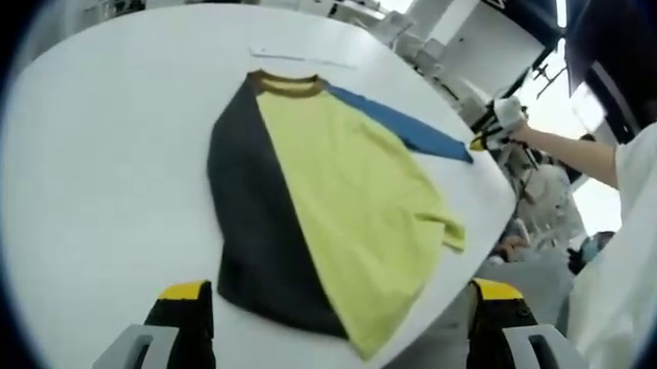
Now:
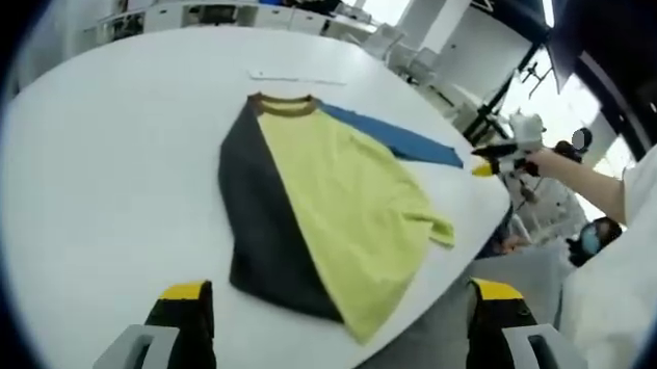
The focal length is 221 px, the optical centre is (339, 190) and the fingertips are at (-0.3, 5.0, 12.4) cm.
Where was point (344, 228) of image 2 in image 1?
[350, 227]
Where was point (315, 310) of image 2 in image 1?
[315, 326]
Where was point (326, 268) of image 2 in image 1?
[330, 274]
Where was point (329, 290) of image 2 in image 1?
[332, 300]
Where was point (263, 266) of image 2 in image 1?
[257, 272]
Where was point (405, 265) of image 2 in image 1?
[416, 272]
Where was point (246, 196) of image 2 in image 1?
[240, 188]
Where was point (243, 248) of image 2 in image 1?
[234, 251]
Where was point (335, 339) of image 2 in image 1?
[336, 356]
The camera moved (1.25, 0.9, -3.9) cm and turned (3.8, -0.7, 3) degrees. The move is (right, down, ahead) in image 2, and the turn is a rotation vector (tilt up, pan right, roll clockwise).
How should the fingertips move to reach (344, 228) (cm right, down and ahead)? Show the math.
In image 1: (350, 227)
Lens distortion: small
Without the rotation = (350, 227) rotated by (-3.8, 0.7, -3) degrees = (355, 242)
Shift in y = 242 - 228 = 14 px
Pixels from centre = 242 - 190 = 52 px
Depth = (focal length * move down - pixels from centre * move ahead) / shift = (221 * 0.9 - 52 * (-3.9)) / 14 = (198.9 - (-202.8)) / 14 = 401.7 / 14 = 28.7 cm
Right of the camera = (x - centre x) * depth / focal length = (344 - 339) * 28.7 / 221 = 0.6 cm
Down from the camera = (y - centre y) * depth / focal length = (228 - 190) * 28.7 / 221 = 4.9 cm
Offset = (right, down, depth) - fingertips = (0.6, 4.9, 28.7) - (-0.3, 5.0, 12.4) = (0.9, -0.1, 16.3) cm
Between the fingers? no
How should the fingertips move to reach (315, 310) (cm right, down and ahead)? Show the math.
In image 1: (315, 326)
Lens distortion: too large to triangulate
Depth ≈ 19.9 cm
Right of the camera ≈ -2.5 cm
Down from the camera ≈ 12.1 cm
Offset = (right, down, depth) - fingertips = (-2.5, 12.1, 19.9) - (-0.3, 5.0, 12.4) = (-2.2, 7.1, 7.5) cm
Between the fingers? no
